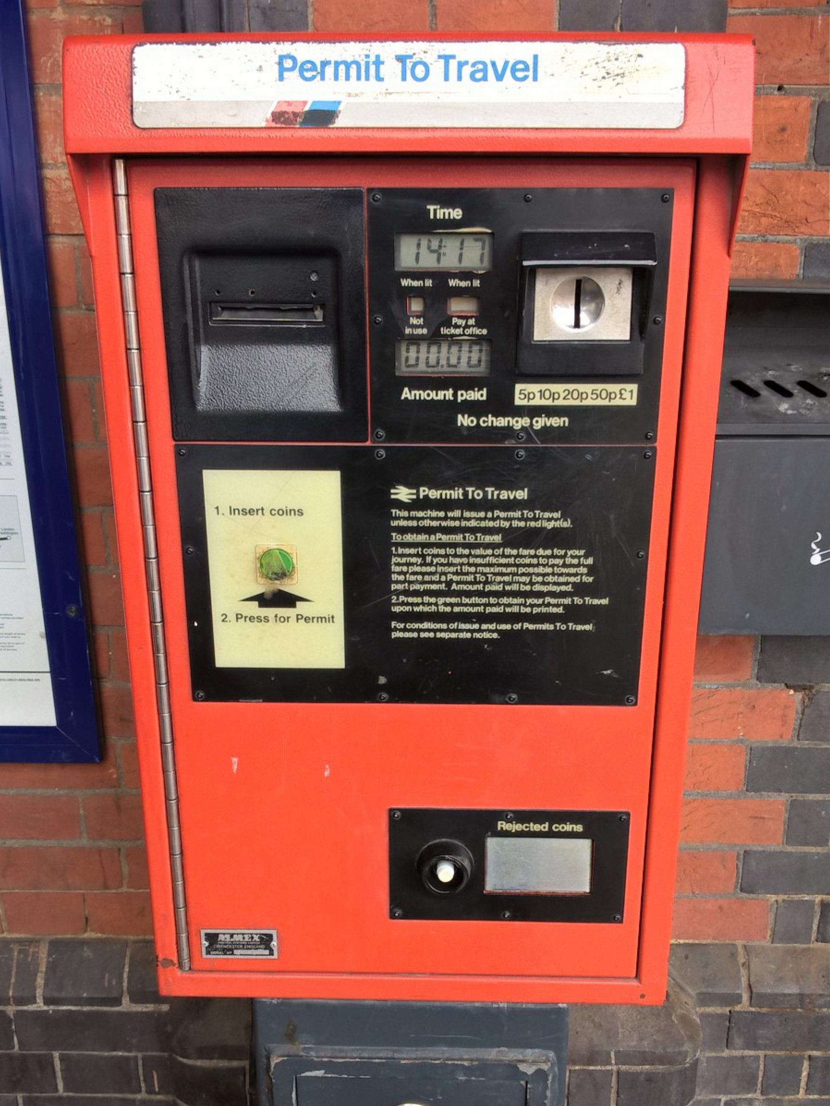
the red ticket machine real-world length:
0.9 metres.
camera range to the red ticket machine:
1.3 metres.
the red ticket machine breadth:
0.6 metres.
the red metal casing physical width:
0.6 metres.
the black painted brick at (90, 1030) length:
0.2 metres.
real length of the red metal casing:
1.0 metres.
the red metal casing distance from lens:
1.3 metres.
